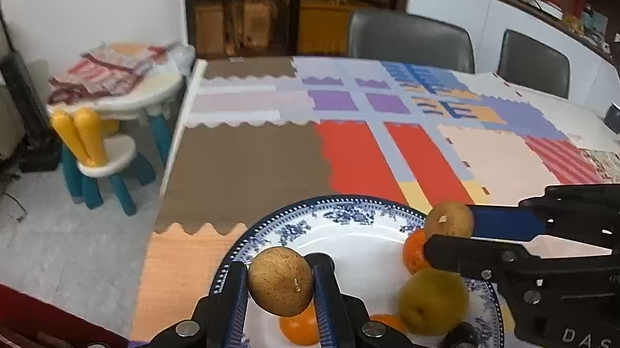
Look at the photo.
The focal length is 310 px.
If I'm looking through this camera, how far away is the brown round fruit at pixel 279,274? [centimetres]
Approx. 11.0 centimetres
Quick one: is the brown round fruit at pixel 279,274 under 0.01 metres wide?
No
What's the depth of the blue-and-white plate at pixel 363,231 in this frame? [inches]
Approx. 9.8 inches
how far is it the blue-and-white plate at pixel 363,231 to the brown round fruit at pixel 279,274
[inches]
Approx. 6.1 inches
